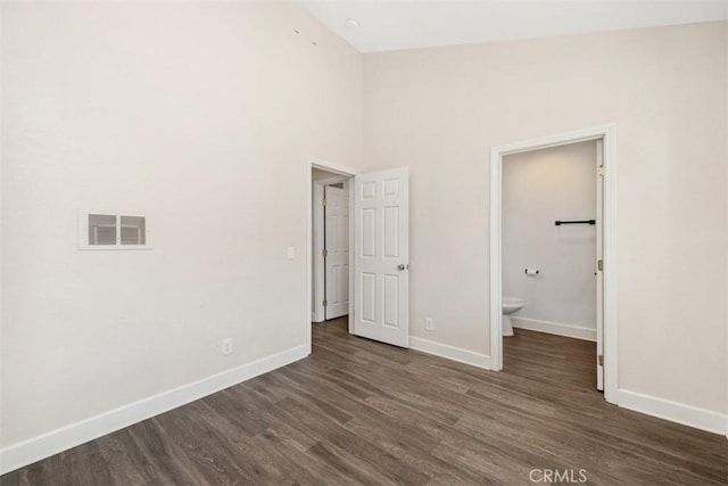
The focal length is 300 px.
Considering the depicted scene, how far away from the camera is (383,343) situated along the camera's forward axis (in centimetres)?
346

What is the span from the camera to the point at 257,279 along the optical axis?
2670 millimetres

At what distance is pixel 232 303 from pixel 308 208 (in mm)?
1147

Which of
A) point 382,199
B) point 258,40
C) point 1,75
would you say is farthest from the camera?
point 382,199

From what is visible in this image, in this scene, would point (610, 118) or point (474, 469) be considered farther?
point (610, 118)

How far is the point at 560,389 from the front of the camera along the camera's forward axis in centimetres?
237

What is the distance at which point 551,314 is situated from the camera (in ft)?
12.6

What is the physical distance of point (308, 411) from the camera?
2.10 metres

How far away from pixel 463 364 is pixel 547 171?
2708mm

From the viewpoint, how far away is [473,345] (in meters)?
2.88

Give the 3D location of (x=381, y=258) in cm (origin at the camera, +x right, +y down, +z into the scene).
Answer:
(20, 18, 345)

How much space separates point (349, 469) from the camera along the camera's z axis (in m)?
1.56

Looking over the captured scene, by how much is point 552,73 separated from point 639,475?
272 cm

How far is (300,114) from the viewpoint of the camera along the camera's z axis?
9.88 feet

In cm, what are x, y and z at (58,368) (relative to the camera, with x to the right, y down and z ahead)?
(-174, 71, 172)

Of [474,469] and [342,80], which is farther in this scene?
[342,80]

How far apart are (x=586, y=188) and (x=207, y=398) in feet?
14.6

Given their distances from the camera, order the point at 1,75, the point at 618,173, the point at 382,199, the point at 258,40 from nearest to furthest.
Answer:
the point at 1,75 < the point at 618,173 < the point at 258,40 < the point at 382,199

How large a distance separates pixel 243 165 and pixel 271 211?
448 millimetres

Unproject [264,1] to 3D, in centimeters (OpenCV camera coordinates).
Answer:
(-88, -213, 267)

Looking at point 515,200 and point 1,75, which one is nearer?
point 1,75

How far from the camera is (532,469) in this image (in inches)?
61.2

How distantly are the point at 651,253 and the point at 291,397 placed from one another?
2.74 metres
